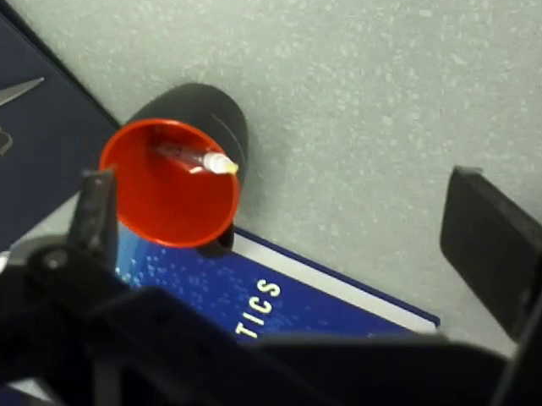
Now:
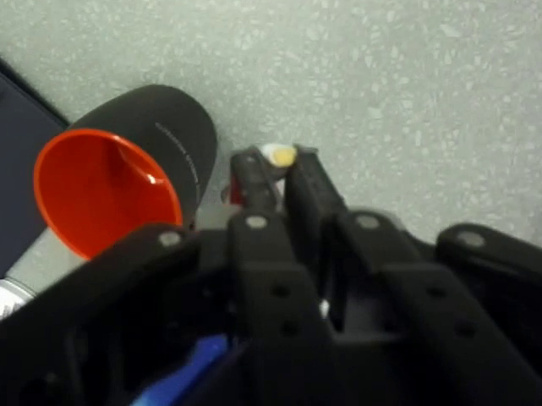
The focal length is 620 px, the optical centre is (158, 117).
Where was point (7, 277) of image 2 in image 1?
[10, 248]
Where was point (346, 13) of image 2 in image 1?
[376, 37]
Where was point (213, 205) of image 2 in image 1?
hidden
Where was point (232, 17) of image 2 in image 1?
[277, 29]
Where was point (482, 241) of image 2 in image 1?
on the gripper
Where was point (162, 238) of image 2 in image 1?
on the gripper
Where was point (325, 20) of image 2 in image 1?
[357, 40]
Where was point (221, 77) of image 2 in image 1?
[257, 79]
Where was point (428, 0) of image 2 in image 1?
[445, 33]
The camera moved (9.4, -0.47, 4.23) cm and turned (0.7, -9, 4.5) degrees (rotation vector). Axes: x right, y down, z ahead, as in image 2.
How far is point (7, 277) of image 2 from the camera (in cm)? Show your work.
Same point in image 1: (10, 248)
Lens distortion: small
Corrected for the turn = (10, 248) rotated by (-0.7, 9, -4.5) degrees = (120, 260)
Disparity in x = 120 - 7 = 113 px
Pixels from centre = 120 - 158 = -38 px
Depth = (focal length * move right - pixels from centre * move ahead) / disparity = (620 * 9.4 - (-38) * 4.23) / 113 = (5828 - (-160.74)) / 113 = 5988.74 / 113 = 53.0 cm
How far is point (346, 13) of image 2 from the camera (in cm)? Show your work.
Same point in image 1: (376, 37)
Lens distortion: small
Corrected for the turn = (376, 37) rotated by (-0.7, 9, -4.5) degrees = (485, 17)
Disparity in x = 485 - 346 = 139 px
Pixels from centre = 485 - 158 = 327 px
Depth = (focal length * move right - pixels from centre * move ahead) / disparity = (620 * 9.4 - 327 * 4.23) / 139 = (5828 - 1383.21) / 139 = 4444.79 / 139 = 32.0 cm
